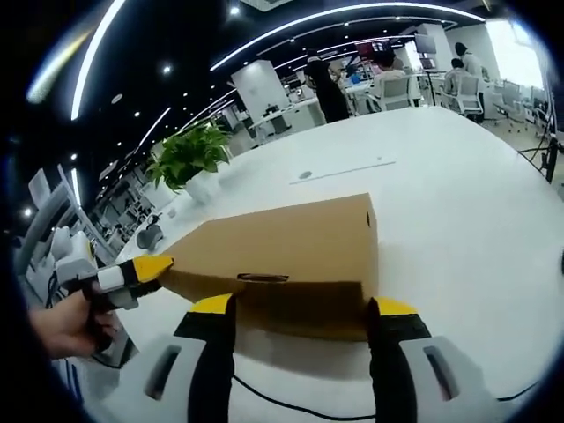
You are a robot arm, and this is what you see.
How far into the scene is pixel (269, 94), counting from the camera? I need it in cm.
Approx. 463.7 cm

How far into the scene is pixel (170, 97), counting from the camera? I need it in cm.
Approx. 317.2 cm

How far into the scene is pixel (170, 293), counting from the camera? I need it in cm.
Approx. 35.9 cm

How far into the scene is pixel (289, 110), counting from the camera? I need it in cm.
Approx. 279.7 cm

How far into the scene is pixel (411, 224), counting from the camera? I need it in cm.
Approx. 25.5 cm

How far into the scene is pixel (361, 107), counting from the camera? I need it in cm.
Approx. 245.1 cm

